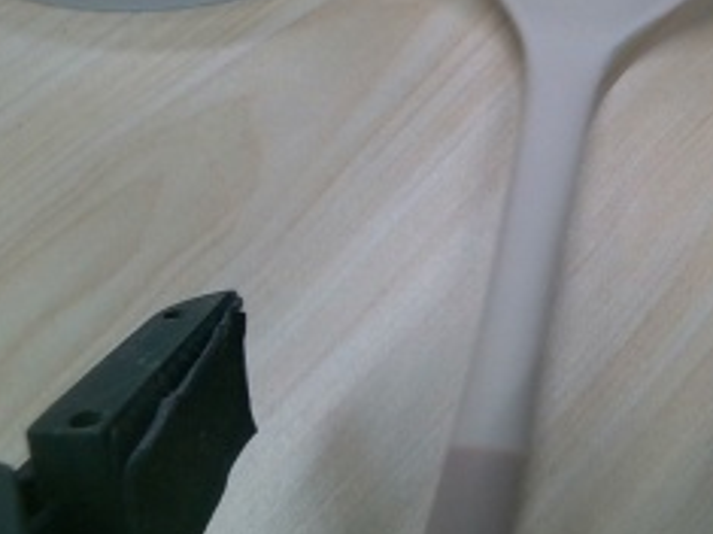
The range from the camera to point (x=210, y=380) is 8.9 cm.
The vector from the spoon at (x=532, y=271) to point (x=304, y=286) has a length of 5.2 cm.
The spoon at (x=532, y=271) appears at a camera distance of 14.7 cm.
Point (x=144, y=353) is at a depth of 8.2 cm.
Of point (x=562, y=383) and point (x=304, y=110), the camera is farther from point (x=304, y=110).
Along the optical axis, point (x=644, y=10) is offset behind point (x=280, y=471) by 2.9 cm.
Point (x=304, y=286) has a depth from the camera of 15.4 cm.
